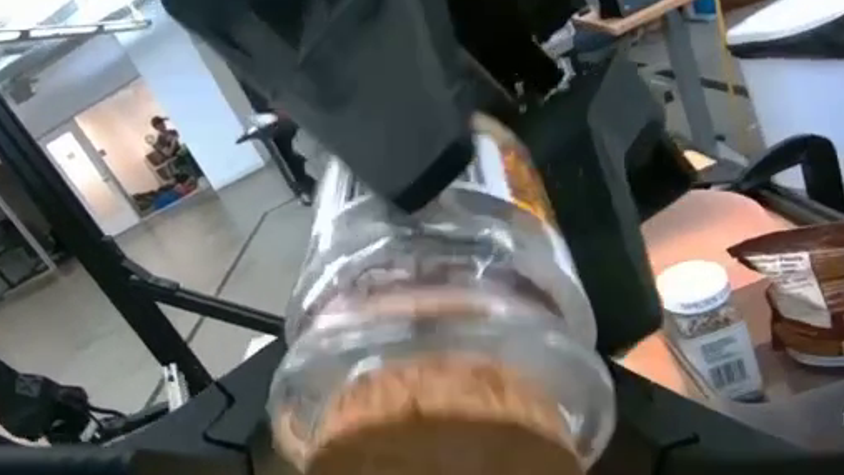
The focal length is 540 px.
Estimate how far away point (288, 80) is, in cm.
7.9
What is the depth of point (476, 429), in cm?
6.0
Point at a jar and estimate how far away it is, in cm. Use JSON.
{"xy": [708, 330], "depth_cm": 36.6}
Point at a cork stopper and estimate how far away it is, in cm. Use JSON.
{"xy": [445, 464], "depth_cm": 6.2}
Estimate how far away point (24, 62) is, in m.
4.384
